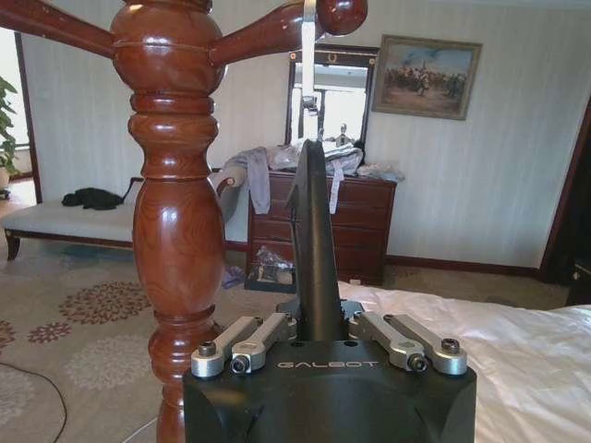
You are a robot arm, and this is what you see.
**Question:** distance from camera to point (x=435, y=257)? [m] Round it.
**Answer:** 3.5 metres

**Question:** does the camera sit more than 2.2 metres from point (x=565, y=124)
**Answer:** yep

**Question:** closest to cam between point (x=238, y=38) and point (x=490, y=148)?
**Answer:** point (x=238, y=38)

**Question:** Please tell me the depth of point (x=464, y=19) as seen from the camera. [m] Round it.
**Answer:** 2.9 metres

**Question:** Range to point (x=127, y=417)? [m] Round it.
**Answer:** 1.6 metres

**Question:** Calculate the distance from point (x=490, y=148) to point (x=127, y=417). [m] Round it.
**Answer:** 3.3 metres

**Question:** I'm wondering how far point (x=464, y=19) is from point (x=435, y=257). [m] Round it.
**Answer:** 2.1 metres

**Question:** Is the separation between point (x=96, y=68) and the camera under 6.8 metres?
**Answer:** yep

